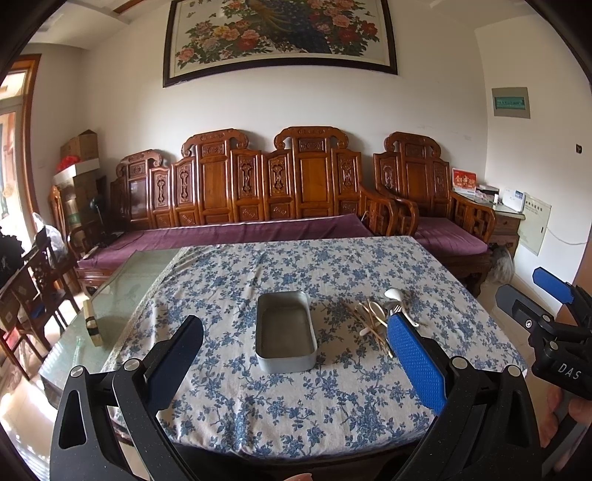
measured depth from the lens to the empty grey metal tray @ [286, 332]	52 cm
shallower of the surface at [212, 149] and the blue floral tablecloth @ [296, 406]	the blue floral tablecloth @ [296, 406]
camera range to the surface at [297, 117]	142 cm
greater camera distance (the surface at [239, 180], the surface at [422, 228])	the surface at [239, 180]
